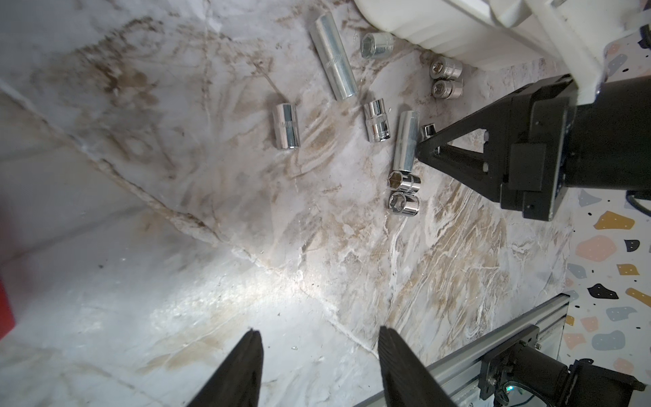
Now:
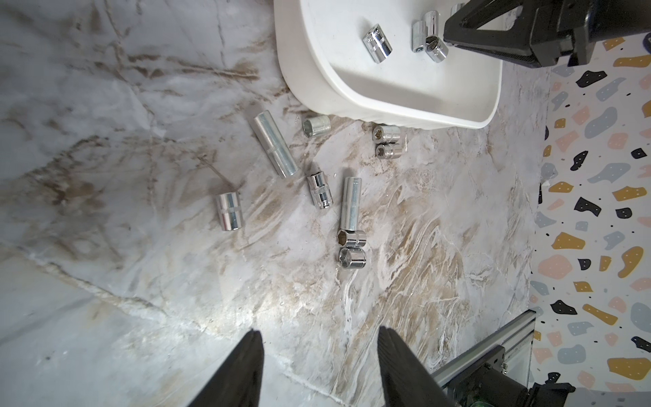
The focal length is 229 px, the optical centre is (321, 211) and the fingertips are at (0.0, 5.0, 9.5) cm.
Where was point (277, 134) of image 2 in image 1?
[339, 43]
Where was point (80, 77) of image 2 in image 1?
out of view
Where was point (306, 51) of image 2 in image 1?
out of view
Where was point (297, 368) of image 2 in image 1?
[342, 317]
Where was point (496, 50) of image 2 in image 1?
out of view
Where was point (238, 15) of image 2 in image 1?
out of view
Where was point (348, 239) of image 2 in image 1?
[402, 182]
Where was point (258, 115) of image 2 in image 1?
[320, 18]
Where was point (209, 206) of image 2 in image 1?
[264, 123]
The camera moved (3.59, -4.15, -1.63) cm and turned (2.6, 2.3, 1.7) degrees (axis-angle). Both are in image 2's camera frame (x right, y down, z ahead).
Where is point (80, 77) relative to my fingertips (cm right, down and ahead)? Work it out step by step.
Match in image 1: out of view, so can't triangulate
Depth: about 12.4 cm
Right of the camera: about -13.1 cm
Down from the camera: about -6.8 cm
From the fingertips = (right, down, depth) - fingertips = (-13.1, -6.8, 12.4) - (0.0, 5.0, 9.5) = (-13.1, -11.8, 2.9) cm
If I closed now, would that point be between the fingertips? no
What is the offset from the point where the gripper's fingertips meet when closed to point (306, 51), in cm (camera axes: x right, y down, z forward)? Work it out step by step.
Match in image 1: out of view, so can't triangulate
Depth: about 13.1 cm
Right of the camera: about -0.9 cm
Down from the camera: about -8.6 cm
From the fingertips = (right, down, depth) - fingertips = (-0.9, -8.6, 13.1) - (0.0, 5.0, 9.5) = (-0.9, -13.6, 3.6) cm
If I closed now, would that point be between the fingertips? no
